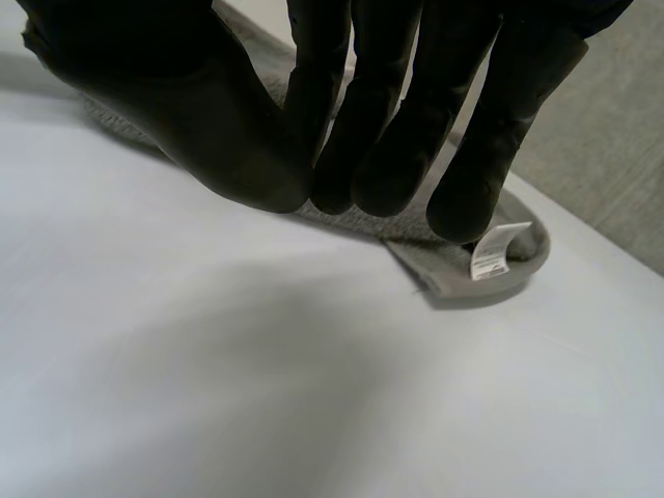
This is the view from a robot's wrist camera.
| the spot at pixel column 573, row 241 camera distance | 53 cm |
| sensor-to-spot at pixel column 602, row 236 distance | 56 cm |
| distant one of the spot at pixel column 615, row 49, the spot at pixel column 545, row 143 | The spot at pixel column 545, row 143 |
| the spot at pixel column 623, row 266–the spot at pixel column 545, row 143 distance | 21 cm |
